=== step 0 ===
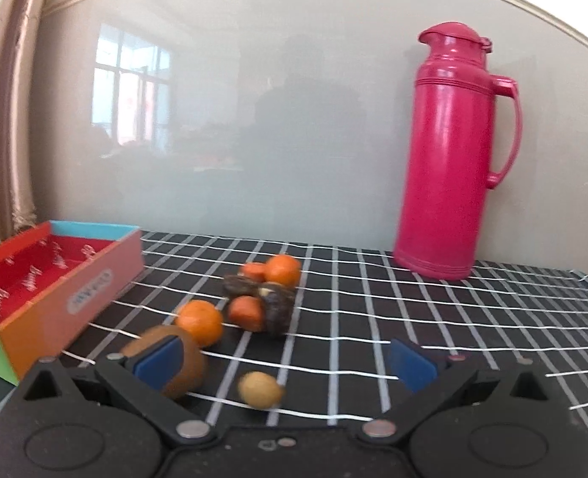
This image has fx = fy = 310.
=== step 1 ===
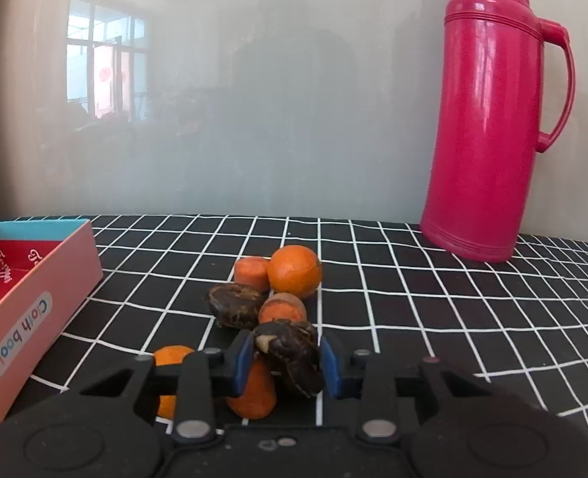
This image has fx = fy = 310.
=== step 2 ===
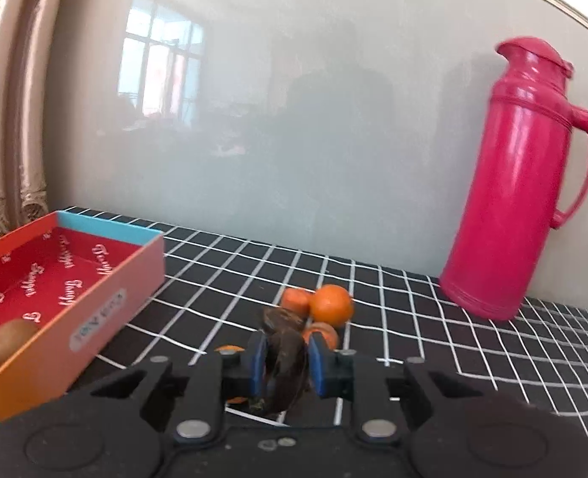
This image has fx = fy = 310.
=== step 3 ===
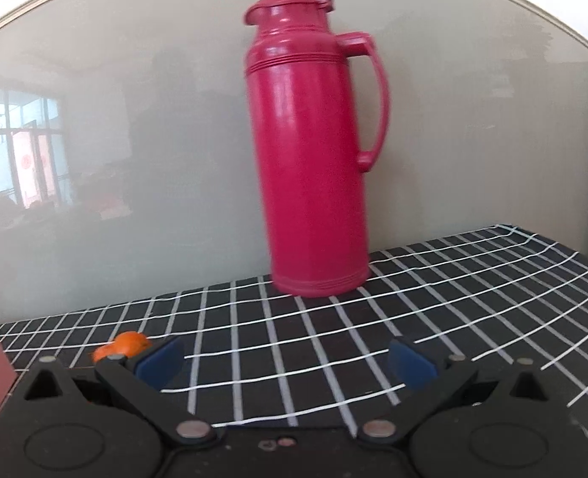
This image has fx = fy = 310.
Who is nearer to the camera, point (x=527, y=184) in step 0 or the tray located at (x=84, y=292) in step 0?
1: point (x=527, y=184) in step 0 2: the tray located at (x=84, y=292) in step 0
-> 2: the tray located at (x=84, y=292) in step 0
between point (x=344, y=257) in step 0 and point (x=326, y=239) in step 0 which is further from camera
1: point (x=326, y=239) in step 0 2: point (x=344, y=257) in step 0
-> 1: point (x=326, y=239) in step 0
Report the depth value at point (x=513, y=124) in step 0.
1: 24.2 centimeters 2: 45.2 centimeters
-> 2: 45.2 centimeters
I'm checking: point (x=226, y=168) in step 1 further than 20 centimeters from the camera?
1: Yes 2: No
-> 1: Yes
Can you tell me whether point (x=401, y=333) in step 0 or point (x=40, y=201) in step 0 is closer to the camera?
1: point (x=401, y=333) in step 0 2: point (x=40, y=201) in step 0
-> 1: point (x=401, y=333) in step 0
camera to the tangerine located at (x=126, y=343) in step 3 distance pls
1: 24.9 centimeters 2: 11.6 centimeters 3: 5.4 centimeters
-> 1: 24.9 centimeters
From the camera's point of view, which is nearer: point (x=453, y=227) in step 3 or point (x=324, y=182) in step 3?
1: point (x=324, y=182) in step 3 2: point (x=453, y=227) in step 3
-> 1: point (x=324, y=182) in step 3
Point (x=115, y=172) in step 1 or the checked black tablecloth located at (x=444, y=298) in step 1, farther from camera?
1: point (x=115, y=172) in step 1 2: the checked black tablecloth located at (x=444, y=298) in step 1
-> 1: point (x=115, y=172) in step 1
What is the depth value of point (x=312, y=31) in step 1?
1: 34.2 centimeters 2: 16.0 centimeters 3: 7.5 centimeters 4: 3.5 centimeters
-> 1: 34.2 centimeters
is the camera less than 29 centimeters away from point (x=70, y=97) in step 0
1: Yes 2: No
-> 2: No
